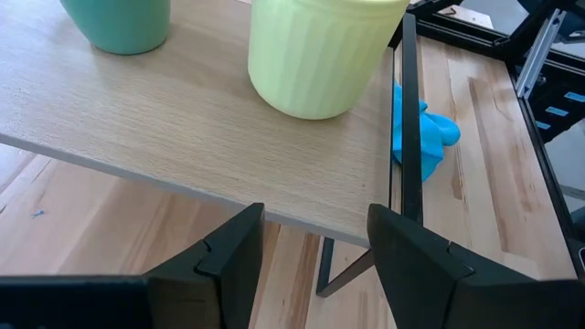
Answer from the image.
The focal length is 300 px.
(1) Camera distance of the spot at pixel (258,236)? A rough figure will do. Say it as you would aloud.
Solution: Eighty-nine millimetres
(2) Quick one: the mug at (314,55) nearer the lens than the spot at pixel (53,266)? Reply YES or NO.
Solution: YES
(3) Does the spot at pixel (305,52) lie beyond 280 millimetres of the camera? Reply YES or NO.
Solution: NO
(4) Compare the spot at pixel (58,212) with the spot at pixel (468,301): which one is closer to the camera?
Solution: The spot at pixel (468,301)
(5) How far do you reckon the mug at (314,55) is from the spot at pixel (305,52)? A rough figure will do. Say it as you would aloud.
Solution: Five millimetres
